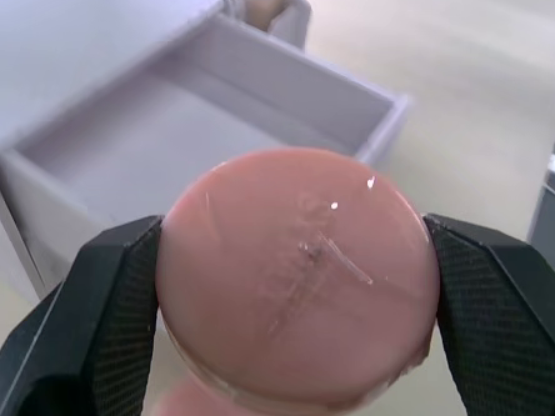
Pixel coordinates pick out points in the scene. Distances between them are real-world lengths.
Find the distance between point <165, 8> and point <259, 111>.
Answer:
69 millimeters
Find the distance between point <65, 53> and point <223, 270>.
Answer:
161 millimeters
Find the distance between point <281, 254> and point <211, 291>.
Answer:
14 millimeters
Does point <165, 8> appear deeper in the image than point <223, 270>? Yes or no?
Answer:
Yes
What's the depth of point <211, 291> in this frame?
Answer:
85 millimeters
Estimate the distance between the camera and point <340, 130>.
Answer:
248 millimeters
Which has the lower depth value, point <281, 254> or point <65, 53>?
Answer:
Point <281, 254>
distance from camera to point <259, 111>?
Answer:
257 millimeters
